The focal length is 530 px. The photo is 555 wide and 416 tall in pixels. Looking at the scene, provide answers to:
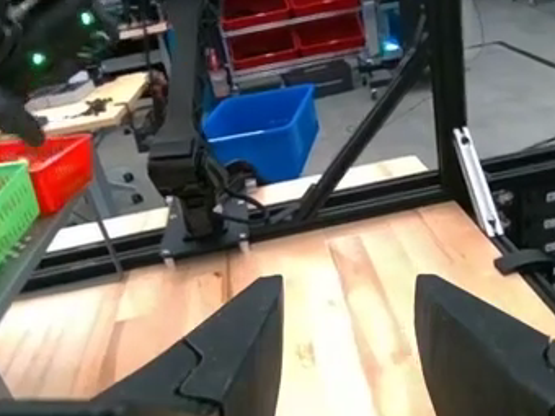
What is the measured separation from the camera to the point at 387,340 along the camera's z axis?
0.530m

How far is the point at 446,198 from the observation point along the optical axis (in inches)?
29.44

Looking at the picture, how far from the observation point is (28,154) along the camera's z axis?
640mm

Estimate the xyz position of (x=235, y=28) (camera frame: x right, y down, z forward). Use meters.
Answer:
(-0.329, -1.447, 4.286)

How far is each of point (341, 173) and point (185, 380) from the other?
0.677 meters

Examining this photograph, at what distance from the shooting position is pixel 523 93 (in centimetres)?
338.6

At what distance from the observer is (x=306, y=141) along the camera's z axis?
2.058m

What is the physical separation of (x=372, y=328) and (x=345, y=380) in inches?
3.00

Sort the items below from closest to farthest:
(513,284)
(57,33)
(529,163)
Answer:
(57,33) → (513,284) → (529,163)

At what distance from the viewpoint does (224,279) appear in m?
0.689

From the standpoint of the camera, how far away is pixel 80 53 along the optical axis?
0.516 metres

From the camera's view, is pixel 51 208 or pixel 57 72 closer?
pixel 57 72

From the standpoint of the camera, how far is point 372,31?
14.297 feet

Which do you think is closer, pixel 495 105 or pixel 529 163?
pixel 529 163

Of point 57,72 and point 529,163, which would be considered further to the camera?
point 529,163

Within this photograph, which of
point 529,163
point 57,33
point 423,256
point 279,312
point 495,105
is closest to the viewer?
point 279,312

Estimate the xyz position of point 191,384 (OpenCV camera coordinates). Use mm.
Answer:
(-10, 21, 64)

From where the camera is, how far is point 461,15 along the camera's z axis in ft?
2.111

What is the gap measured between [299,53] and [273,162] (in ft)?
9.066

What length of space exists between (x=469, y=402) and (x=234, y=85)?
4.373m

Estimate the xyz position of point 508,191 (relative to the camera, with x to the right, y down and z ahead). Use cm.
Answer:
(33.5, -2.4, 74.9)

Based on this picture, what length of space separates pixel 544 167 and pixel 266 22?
12.640ft

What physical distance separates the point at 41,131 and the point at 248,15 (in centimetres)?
408.4
